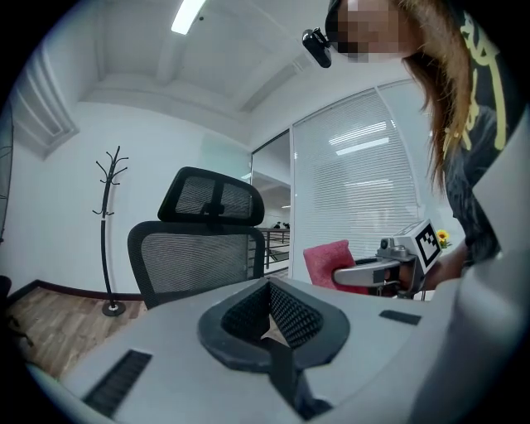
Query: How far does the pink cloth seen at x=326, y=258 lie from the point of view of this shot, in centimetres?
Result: roughly 18.1cm
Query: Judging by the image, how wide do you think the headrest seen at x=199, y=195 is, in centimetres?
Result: roughly 17.5cm
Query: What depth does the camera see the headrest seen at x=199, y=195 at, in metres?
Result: roughly 0.367m
